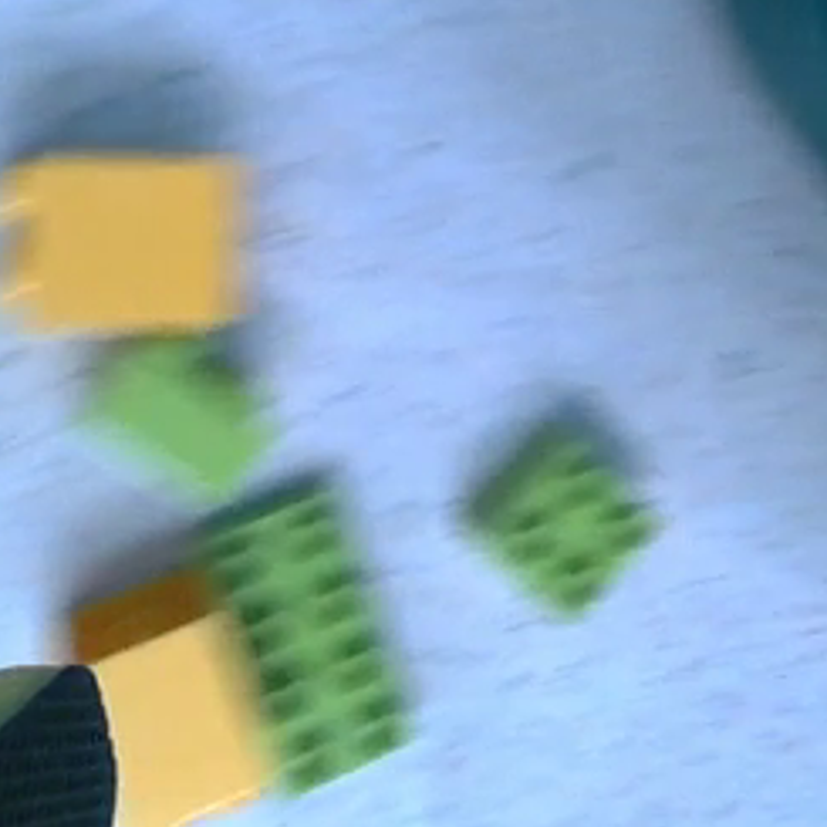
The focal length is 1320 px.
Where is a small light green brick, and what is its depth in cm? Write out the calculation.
Pixel: (173, 403)
Endpoints: (105, 355), (256, 463)
Size in the image = √((256 - 105)² + (463 - 355)²) = 186 px
Actual size ≈ 3.5 cm
Distance from the camera = focal length · actual size / size in the image = 1320 · 3.5 / 186 = 24.8 cm
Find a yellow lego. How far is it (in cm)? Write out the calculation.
Pixel: (119, 241)
Endpoints: (11, 244), (234, 244)
Size in the image = 234 - 11 = 223 px
Actual size ≈ 3.9 cm
Distance from the camera = focal length · actual size / size in the image = 1320 · 3.9 / 223 = 23.1 cm
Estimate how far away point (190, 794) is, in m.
0.256
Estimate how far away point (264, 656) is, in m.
0.276
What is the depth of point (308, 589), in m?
0.282
